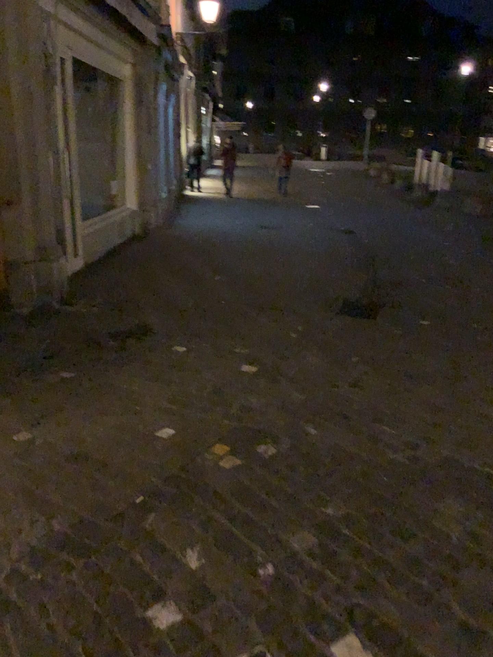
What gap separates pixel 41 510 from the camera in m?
2.04

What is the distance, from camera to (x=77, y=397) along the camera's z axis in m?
3.04

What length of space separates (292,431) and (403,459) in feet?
1.81

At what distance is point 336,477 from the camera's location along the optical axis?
91.9 inches

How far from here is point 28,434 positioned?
2.61 meters

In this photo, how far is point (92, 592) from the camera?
1648mm

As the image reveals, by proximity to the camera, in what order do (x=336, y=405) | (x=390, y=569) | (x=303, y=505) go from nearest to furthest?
(x=390, y=569), (x=303, y=505), (x=336, y=405)

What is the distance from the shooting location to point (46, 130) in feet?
15.9

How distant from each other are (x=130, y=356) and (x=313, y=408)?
1373 mm

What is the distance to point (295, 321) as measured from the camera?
15.7 feet

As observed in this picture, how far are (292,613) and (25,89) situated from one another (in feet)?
14.4

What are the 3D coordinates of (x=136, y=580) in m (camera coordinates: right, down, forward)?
(-0.34, 0.81, 1.71)

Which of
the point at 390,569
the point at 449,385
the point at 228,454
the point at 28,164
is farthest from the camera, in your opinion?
the point at 28,164

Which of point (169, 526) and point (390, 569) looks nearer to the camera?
point (390, 569)

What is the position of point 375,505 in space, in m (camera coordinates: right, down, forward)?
(0.51, 0.73, 2.15)

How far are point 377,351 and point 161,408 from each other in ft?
5.91

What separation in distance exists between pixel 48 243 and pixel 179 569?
12.5 feet

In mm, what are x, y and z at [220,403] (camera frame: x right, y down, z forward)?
(-139, 460, 3066)

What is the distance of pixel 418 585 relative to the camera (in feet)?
5.69

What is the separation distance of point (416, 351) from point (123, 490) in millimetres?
2594

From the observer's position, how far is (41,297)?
4.82m

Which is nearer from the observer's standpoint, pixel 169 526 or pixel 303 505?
pixel 169 526

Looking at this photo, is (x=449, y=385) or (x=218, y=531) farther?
(x=449, y=385)
